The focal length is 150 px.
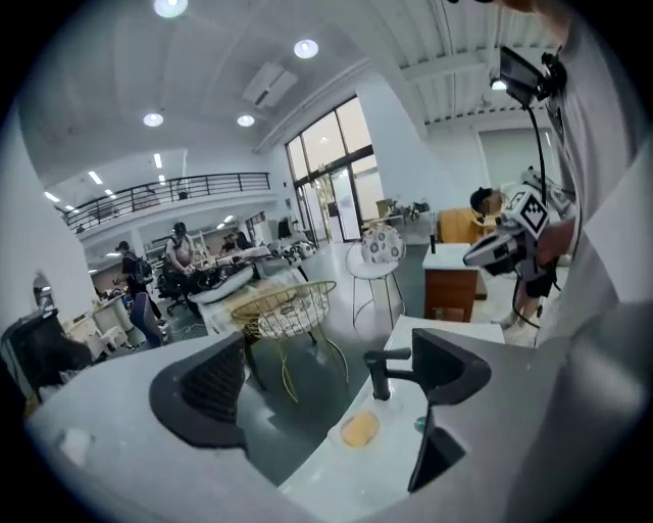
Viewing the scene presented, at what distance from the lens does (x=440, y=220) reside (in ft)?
9.002

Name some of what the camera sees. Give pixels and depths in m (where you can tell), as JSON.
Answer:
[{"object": "faucet", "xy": [384, 373], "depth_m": 0.272}, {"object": "soap", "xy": [357, 430]}]

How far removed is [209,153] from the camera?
378.3cm

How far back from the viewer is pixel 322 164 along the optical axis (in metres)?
4.480

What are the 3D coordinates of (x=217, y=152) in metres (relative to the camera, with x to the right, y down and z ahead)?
(-3.785, -3.592, 3.978)

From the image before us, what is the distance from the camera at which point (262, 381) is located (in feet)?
2.793

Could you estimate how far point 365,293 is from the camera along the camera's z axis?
1763mm

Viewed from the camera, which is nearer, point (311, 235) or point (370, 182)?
point (370, 182)

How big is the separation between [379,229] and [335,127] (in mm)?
4384

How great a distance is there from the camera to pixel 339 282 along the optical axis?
2240mm

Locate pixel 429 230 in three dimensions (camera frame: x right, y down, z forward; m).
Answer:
(2.105, -0.571, 2.869)

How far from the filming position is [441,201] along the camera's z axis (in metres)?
2.708

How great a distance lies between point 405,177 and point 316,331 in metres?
3.499

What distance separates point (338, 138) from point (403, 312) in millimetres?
4801

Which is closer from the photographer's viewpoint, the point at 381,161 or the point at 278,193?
the point at 381,161

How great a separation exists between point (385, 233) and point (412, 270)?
107.0 centimetres

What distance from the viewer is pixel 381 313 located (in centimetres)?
134.8

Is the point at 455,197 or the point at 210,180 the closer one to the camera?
the point at 455,197
